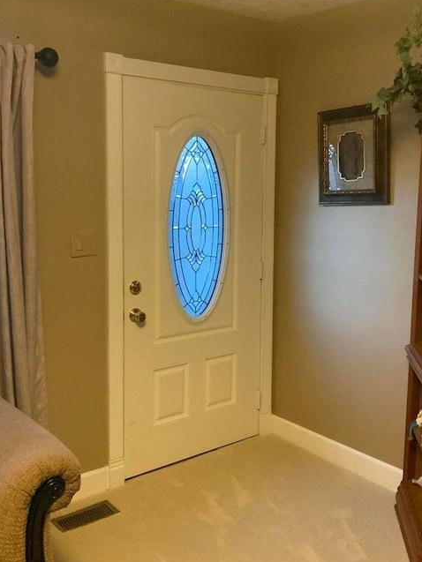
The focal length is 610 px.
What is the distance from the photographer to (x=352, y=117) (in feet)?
9.58

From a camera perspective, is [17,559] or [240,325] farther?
[240,325]

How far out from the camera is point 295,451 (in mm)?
3399

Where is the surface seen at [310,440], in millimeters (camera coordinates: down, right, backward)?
(874, 545, -3390)

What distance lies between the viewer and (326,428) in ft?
10.9

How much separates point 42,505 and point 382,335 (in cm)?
180

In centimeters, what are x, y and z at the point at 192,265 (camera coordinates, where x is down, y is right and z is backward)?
(-8, -9, -315)

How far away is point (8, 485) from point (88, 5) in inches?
78.4

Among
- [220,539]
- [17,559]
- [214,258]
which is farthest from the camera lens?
[214,258]

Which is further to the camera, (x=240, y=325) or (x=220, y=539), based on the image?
(x=240, y=325)

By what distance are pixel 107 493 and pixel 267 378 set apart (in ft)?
3.63

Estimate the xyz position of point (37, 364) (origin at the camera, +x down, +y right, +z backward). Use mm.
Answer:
(354, -734, -2632)

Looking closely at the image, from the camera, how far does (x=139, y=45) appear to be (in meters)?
2.82

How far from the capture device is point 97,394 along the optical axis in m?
2.93

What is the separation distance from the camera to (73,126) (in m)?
2.67

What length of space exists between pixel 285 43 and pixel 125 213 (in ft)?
4.40

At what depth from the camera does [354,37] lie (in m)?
2.91

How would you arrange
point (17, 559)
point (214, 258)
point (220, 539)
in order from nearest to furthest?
1. point (17, 559)
2. point (220, 539)
3. point (214, 258)

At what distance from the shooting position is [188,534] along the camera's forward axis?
2627mm

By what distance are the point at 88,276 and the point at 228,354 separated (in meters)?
0.96

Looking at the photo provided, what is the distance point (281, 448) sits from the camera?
3.43 m

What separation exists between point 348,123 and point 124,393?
1.70 m

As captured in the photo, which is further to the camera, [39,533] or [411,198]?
[411,198]
